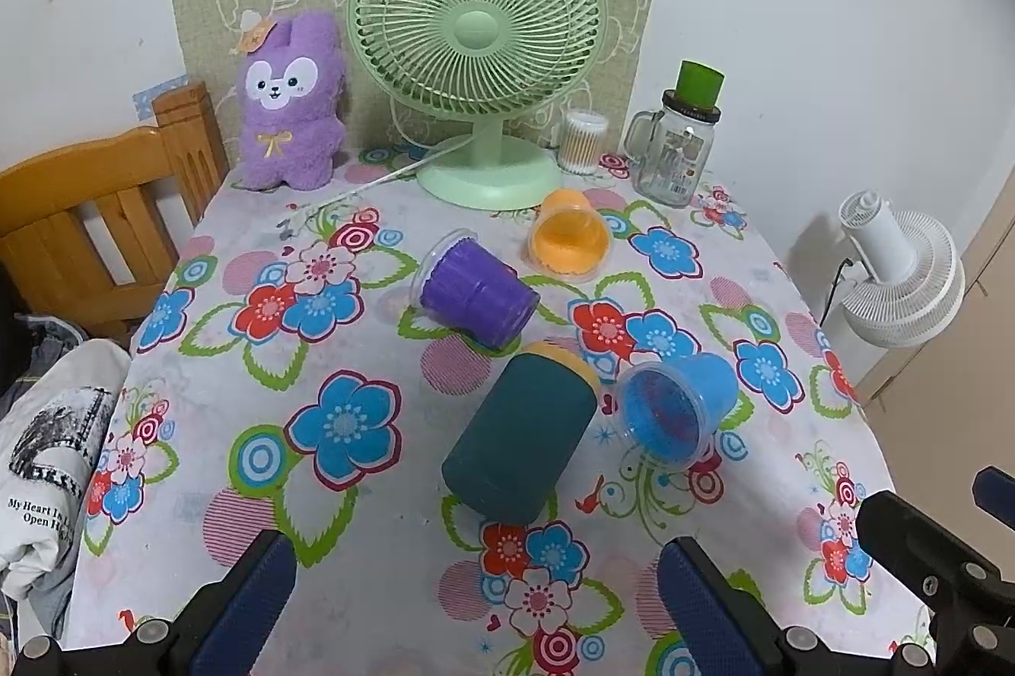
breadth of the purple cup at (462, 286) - 6.3 cm
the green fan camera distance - 26.9 cm
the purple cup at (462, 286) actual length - 8.9 cm
